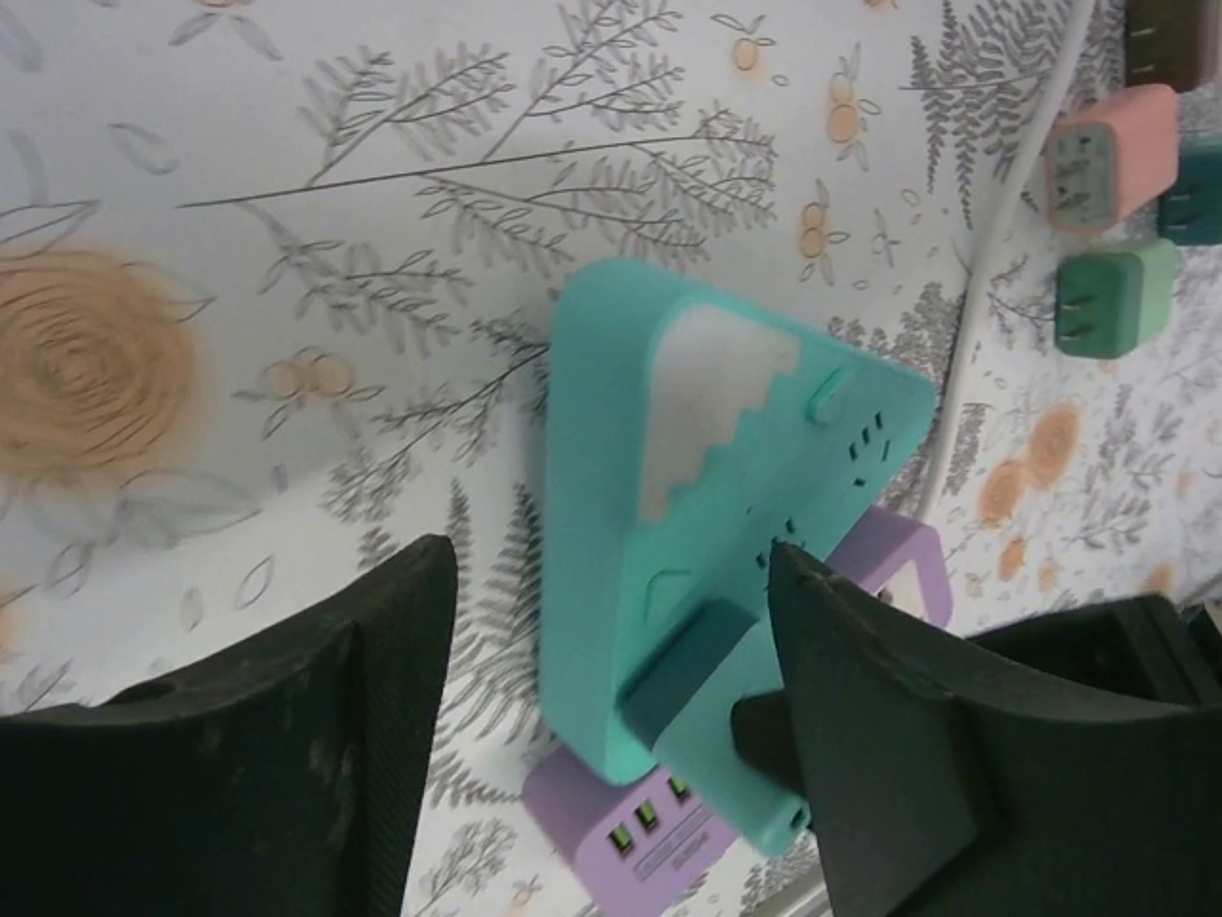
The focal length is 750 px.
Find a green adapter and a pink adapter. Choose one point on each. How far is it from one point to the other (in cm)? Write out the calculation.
Green adapter: at (1116, 297), depth ≈ 29.6 cm
Pink adapter: at (1114, 163), depth ≈ 27.0 cm
Offset across the image ≈ 4.7 cm
Depth offset = 29.6 − 27.0 = 2.6 cm
Straight-line distance = √(offset across the image² + depth offset²) = √(4.7² + 2.6²) = 5.4 cm
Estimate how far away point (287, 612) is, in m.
0.174
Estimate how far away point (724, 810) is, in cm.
16.3
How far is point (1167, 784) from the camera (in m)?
0.045
